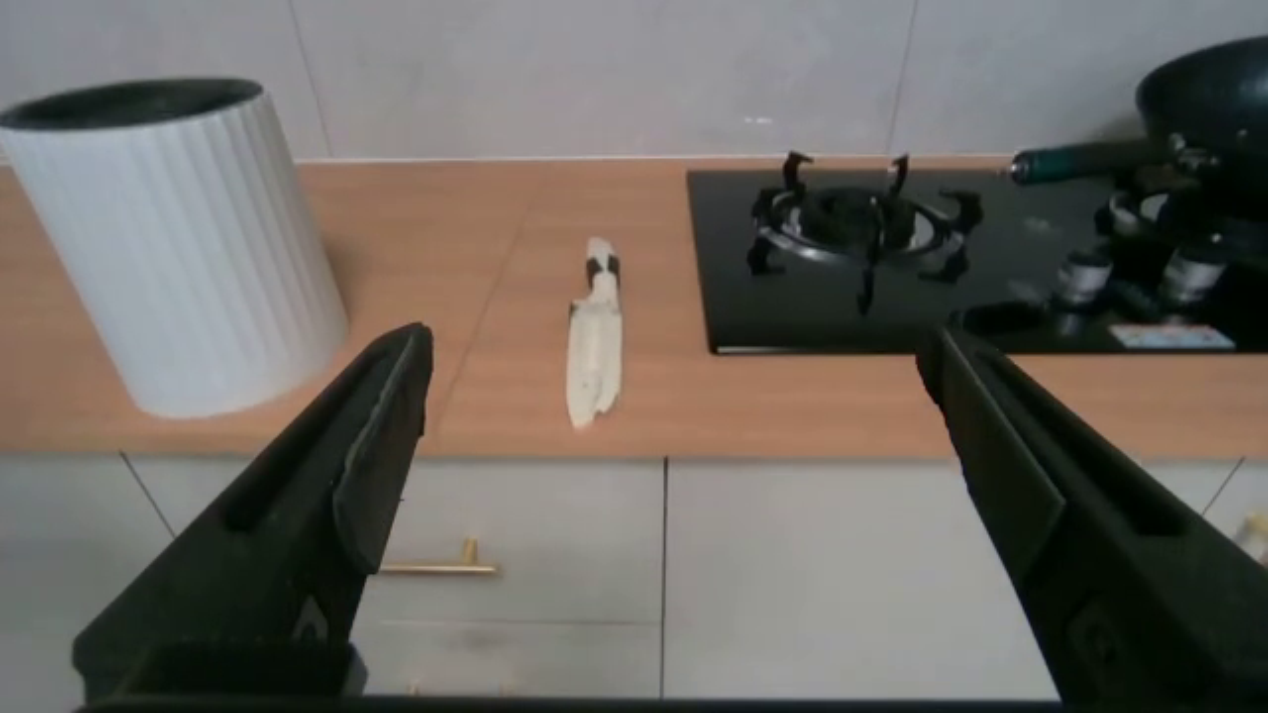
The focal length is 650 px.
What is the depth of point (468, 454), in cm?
43.8
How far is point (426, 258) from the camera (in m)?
0.659
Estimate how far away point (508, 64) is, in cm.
85.7
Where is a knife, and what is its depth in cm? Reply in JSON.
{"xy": [593, 357], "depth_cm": 49.1}
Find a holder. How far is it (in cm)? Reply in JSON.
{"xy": [179, 236], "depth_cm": 38.1}
